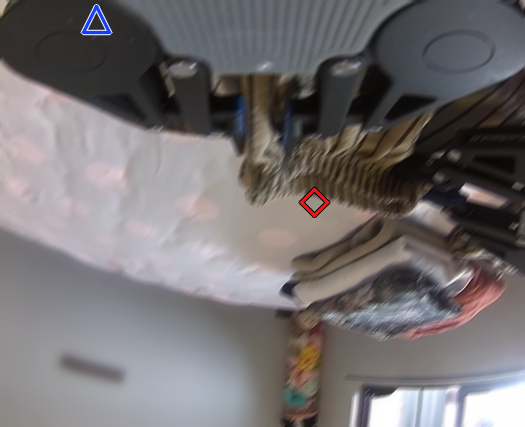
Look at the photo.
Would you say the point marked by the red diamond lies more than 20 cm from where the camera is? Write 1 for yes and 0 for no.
1

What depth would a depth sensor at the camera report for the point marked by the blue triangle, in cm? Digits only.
4

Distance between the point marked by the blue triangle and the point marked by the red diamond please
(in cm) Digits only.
36

